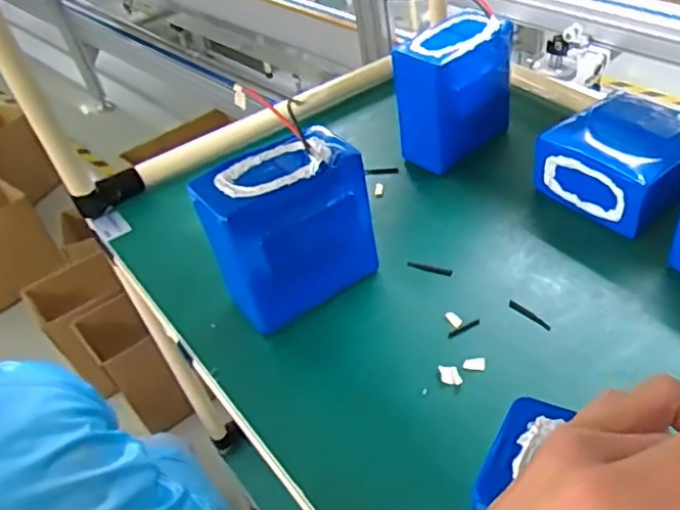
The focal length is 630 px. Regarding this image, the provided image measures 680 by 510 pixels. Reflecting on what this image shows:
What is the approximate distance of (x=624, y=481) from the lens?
0.182 meters

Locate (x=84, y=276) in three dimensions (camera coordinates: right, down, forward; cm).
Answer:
(-72.1, 6.5, 194.7)

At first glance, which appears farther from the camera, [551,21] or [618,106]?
[551,21]

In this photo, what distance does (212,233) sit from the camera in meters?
0.572

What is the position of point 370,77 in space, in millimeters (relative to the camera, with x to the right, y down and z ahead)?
(49, -262, 952)

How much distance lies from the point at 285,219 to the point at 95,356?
121.3cm

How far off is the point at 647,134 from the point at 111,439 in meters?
0.893

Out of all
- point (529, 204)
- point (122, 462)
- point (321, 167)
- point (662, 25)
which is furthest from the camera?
point (662, 25)

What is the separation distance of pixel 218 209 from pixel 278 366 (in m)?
0.161

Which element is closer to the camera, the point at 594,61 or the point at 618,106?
the point at 618,106

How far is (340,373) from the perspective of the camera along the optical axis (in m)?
0.591

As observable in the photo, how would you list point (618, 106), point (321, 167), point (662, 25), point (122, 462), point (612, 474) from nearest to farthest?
point (612, 474) → point (321, 167) → point (618, 106) → point (122, 462) → point (662, 25)

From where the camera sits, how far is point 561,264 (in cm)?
64.4

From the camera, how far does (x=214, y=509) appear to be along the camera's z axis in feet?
3.694

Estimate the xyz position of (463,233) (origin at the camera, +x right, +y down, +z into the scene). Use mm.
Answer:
(143, -25, 718)

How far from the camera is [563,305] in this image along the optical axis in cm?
60.3

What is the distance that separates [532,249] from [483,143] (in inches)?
8.46

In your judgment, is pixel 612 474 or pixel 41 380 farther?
pixel 41 380

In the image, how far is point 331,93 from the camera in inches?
36.69

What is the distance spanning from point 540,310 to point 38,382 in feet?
2.698

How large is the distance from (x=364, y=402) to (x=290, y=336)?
11.6cm

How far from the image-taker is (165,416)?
176.6 centimetres

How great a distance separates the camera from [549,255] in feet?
2.164
